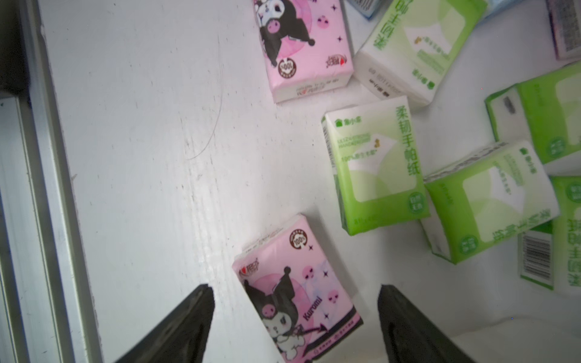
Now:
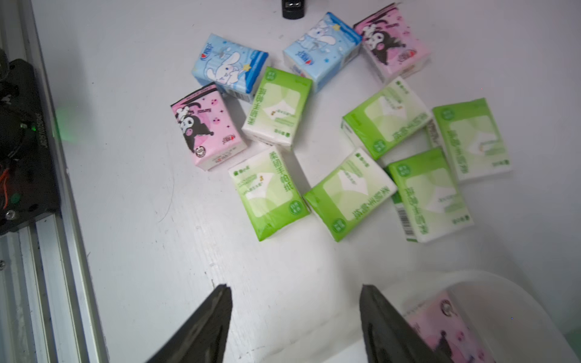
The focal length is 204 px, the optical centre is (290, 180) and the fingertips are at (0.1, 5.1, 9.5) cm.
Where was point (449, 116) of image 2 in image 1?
out of view
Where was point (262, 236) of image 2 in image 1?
[356, 229]
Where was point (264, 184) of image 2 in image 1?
[379, 155]
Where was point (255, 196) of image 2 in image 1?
[361, 168]
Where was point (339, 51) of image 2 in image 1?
out of view
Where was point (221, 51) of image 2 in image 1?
out of view
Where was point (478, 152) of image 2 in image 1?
out of view
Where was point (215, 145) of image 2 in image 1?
[313, 65]
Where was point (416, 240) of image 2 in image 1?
[550, 287]
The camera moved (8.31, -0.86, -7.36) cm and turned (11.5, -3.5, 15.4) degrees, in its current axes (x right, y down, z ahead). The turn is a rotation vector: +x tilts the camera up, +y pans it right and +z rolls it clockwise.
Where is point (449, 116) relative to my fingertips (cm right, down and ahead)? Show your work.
Same point in image 1: out of view, so can't triangulate
Depth by eye ~ 20.0 cm
Right of the camera ~ 15.6 cm
Down from the camera ~ -5.8 cm
From the fingertips = (right, down, depth) - fingertips = (15.6, -5.8, 20.0) - (0.1, 5.1, 9.5) = (15.5, -10.9, 10.5) cm
Between the fingers? no
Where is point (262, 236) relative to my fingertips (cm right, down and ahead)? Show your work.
Same point in image 1: (356, 229)
Lens distortion: small
Corrected for the turn = (356, 229) rotated by (-11.5, 3.5, -15.4) degrees = (392, 253)
Parallax in x = 392 - 262 = 130 px
Pixels from centre = 392 - 290 = 102 px
Depth = (focal length * move right - pixels from centre * move ahead) / parallax = (204 * 8.31 - 102 * (-7.36)) / 130 = (1695.24 - (-750.72)) / 130 = 2445.96 / 130 = 18.8 cm
Right of the camera ~ -2.6 cm
Down from the camera ~ 4.8 cm
From the fingertips = (right, down, depth) - fingertips = (-2.6, 4.8, 18.8) - (0.1, 5.1, 9.5) = (-2.7, -0.3, 9.3) cm
Between the fingers? no
